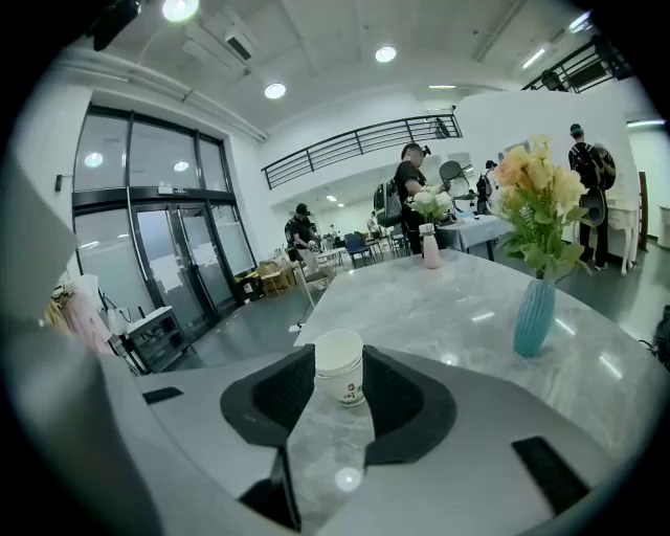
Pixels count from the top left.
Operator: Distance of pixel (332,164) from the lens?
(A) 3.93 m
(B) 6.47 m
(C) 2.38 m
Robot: A
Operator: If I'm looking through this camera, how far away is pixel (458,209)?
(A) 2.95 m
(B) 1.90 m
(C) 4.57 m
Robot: A
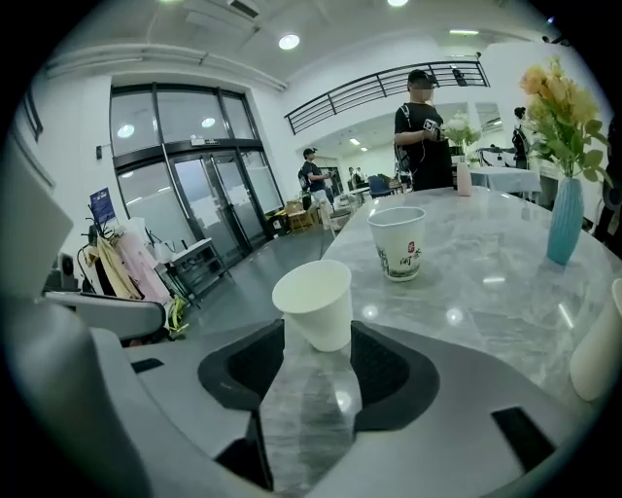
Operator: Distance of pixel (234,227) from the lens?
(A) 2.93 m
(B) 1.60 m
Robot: A
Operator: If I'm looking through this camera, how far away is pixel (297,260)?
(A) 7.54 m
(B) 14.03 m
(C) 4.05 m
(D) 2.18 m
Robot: D
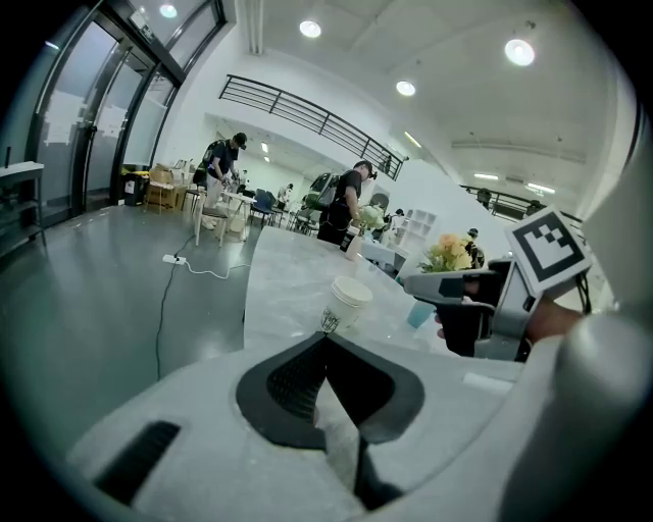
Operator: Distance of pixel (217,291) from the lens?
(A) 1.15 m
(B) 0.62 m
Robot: A
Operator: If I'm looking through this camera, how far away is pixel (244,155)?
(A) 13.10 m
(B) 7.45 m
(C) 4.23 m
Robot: C
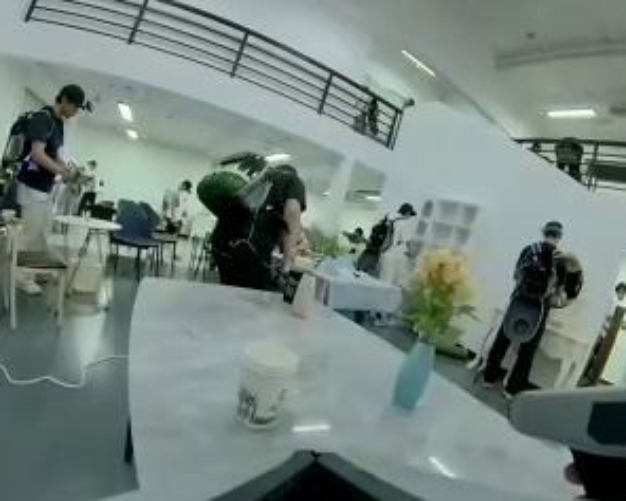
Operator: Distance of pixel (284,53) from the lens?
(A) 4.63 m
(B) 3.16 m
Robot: A
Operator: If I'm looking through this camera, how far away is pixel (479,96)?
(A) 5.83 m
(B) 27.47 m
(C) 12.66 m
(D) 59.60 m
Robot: A
